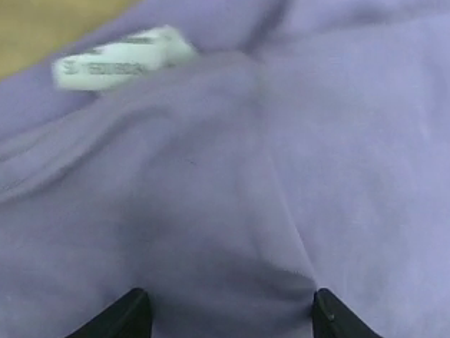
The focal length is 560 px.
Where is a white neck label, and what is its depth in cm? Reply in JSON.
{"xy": [122, 58], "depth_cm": 13.7}
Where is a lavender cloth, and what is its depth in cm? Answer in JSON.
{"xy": [406, 139], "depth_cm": 15.1}
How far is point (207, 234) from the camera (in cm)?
15.0
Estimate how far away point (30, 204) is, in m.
0.142
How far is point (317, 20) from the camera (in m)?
0.142
